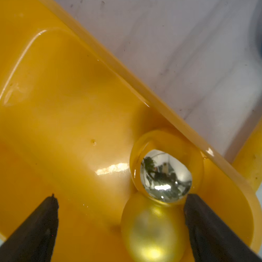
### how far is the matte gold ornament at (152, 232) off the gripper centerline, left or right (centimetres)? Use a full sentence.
The sideways correction needed to align the end effector with the matte gold ornament at (152, 232) is 2.3 centimetres to the right.

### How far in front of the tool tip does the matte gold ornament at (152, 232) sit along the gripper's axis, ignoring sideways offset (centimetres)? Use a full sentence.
The axial distance from the jaws to the matte gold ornament at (152, 232) is 1.5 centimetres.

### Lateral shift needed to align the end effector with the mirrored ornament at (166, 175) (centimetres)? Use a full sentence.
The side offset from the fingertips to the mirrored ornament at (166, 175) works out to 3.3 centimetres to the right.

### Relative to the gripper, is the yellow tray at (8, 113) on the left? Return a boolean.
True

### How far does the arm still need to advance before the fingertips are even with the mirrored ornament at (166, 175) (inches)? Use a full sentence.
The approach depth from the fingertips to the mirrored ornament at (166, 175) is about 1.2 inches.

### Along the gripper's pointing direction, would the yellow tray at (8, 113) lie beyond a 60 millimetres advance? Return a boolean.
True

